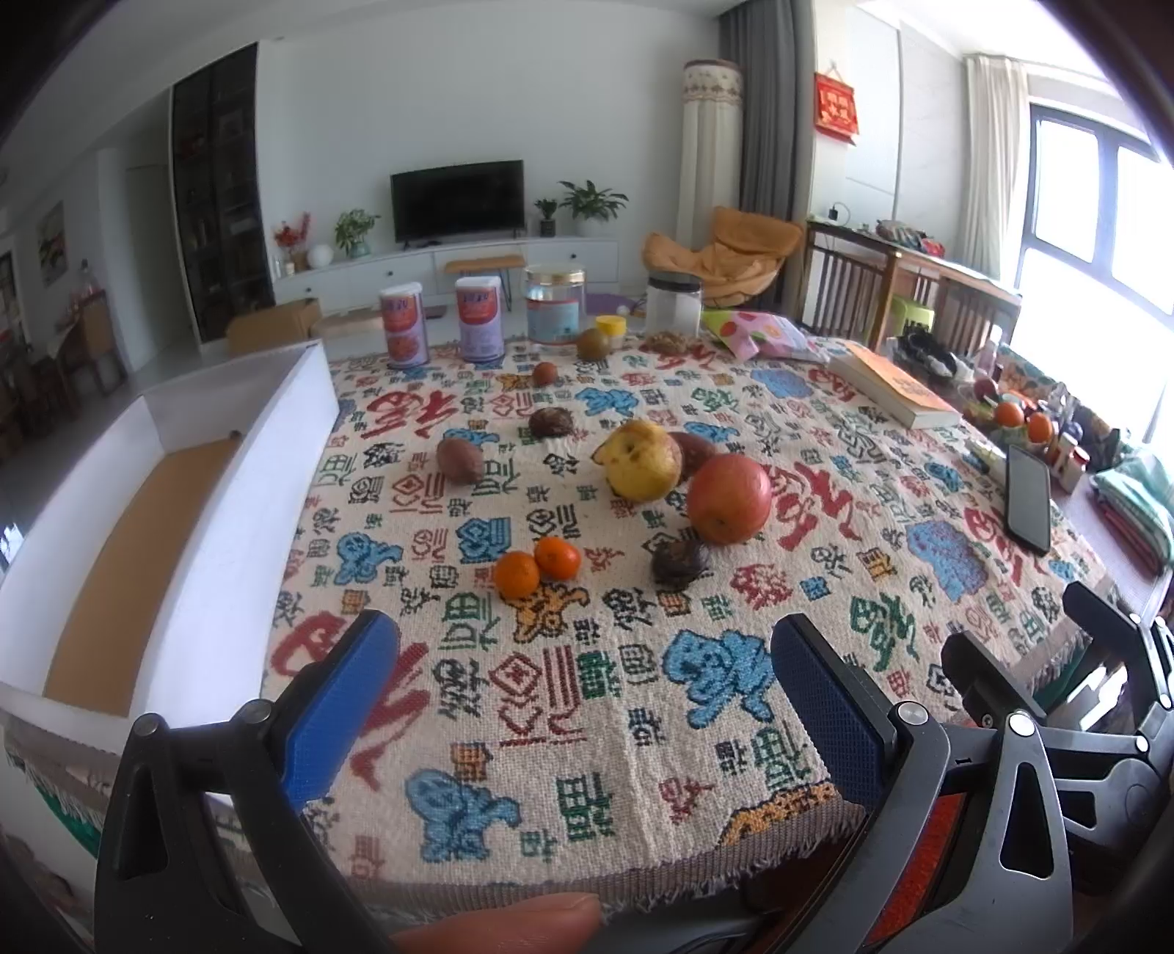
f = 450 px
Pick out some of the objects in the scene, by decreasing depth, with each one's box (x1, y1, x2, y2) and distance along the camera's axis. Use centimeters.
black television: [391, 160, 526, 243]; 241.8 cm
clear jar: [644, 272, 702, 338]; 61.6 cm
clear jar: [525, 264, 586, 345]; 59.9 cm
pink and white can: [455, 276, 505, 363]; 56.8 cm
pink and white can: [379, 283, 429, 369]; 56.3 cm
orange book: [831, 342, 960, 429]; 50.7 cm
brown potato: [670, 432, 721, 484]; 38.8 cm
brown potato: [436, 437, 484, 485]; 38.1 cm
yellow pear: [592, 419, 682, 503]; 35.0 cm
red apple: [687, 454, 772, 545]; 30.9 cm
small orange tangerine: [534, 537, 581, 580]; 30.1 cm
small orange tangerine: [494, 551, 541, 600]; 29.3 cm

